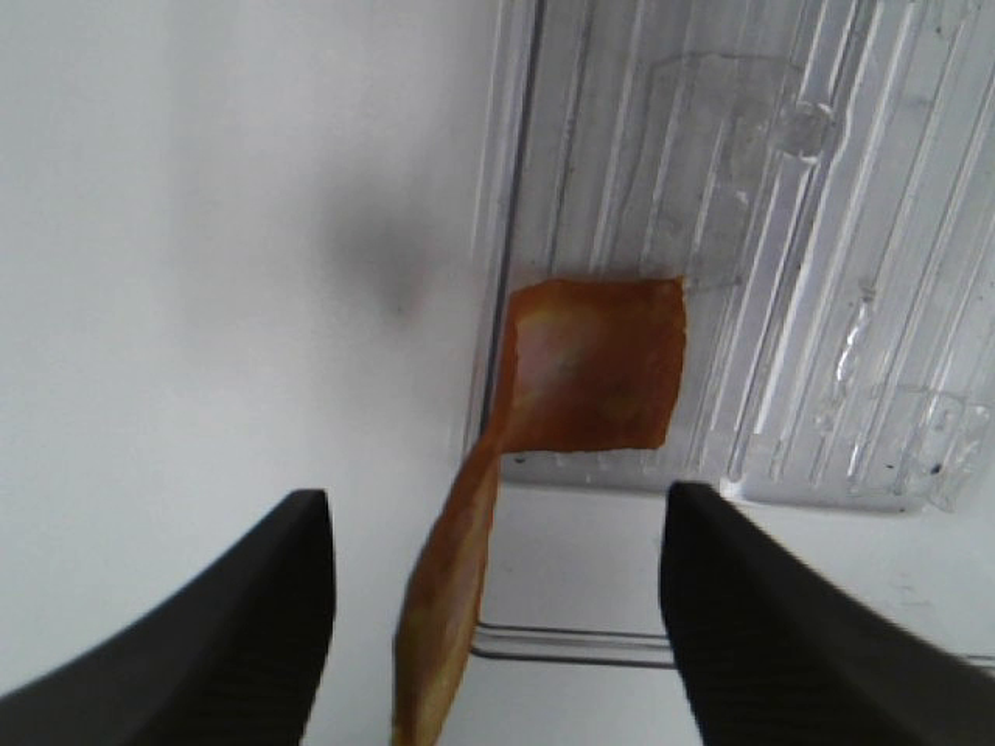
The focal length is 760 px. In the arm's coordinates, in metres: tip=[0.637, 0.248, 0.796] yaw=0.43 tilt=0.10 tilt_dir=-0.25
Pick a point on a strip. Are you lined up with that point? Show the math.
Strip: at (591, 366)
Where the gripper would land: (470, 358)
Gap right in the picture ≈ 0.028 m
Gap up in the picture ≈ 0.000 m
Picture right, in the arm's axes = (cos(yaw), sin(yaw)) = (cos(0.43), sin(0.43)) = (0.909, 0.417)
Picture up, in the arm's axes = (-sin(yaw), cos(yaw)) = (-0.417, 0.909)
Move = gap right × picture right + gap up × picture up = 0.028 × (0.909, 0.417) + 0.000 × (-0.417, 0.909) = (0.025, 0.012) m
Target = tip + move = (0.637, 0.248) + (0.025, 0.012) = (0.662, 0.260) m
Distance to move = √(0.025² + 0.012²) = 0.028 m
Lined up (within 0.02 m)? 0.028 ≥ 0.02, so no
